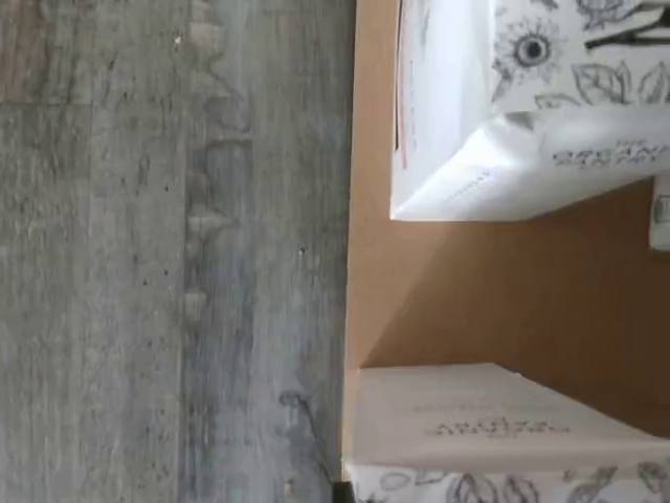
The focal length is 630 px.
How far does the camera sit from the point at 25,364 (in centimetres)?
36.1

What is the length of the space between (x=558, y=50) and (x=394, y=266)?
0.622 feet

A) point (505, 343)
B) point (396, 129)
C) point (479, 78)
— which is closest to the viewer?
point (479, 78)

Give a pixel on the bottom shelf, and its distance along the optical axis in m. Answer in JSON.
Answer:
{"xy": [503, 304], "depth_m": 0.306}

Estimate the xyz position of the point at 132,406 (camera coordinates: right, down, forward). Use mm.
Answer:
(-121, 82, 364)

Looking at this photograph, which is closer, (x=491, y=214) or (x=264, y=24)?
(x=491, y=214)

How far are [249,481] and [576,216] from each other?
0.232 meters

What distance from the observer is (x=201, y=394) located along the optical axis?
14.45 inches

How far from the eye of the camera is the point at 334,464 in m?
0.372

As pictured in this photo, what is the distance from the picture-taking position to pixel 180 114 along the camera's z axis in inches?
14.68

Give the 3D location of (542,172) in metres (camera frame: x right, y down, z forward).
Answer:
(0.049, -0.022, 0.155)

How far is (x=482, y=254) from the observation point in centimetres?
30.7

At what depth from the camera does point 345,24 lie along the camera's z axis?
38.2cm

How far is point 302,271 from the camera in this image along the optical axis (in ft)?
1.228

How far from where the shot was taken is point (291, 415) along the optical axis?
37.0 cm

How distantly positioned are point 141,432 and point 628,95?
1.062 ft

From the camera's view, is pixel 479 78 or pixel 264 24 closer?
pixel 479 78

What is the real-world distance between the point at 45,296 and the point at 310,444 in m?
0.174
